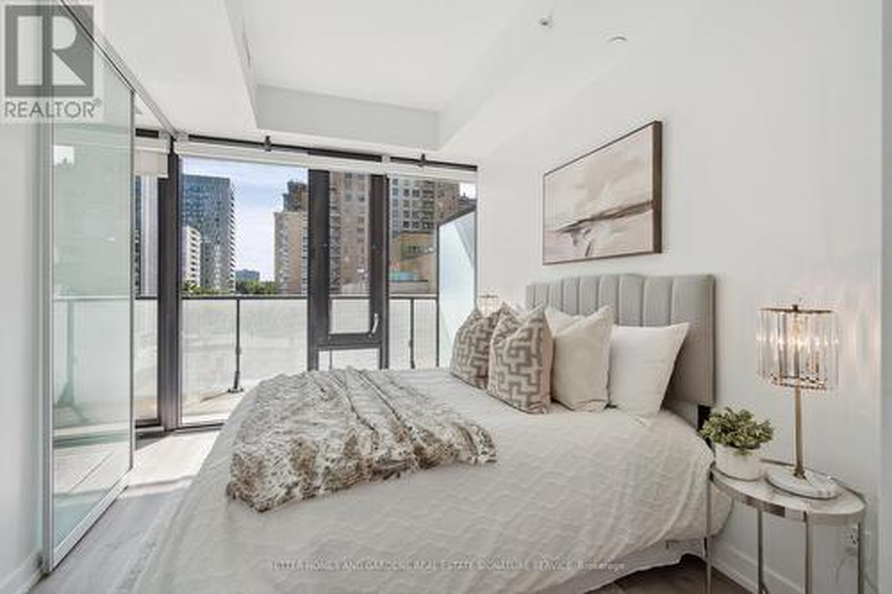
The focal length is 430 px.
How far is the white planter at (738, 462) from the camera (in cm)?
138.4
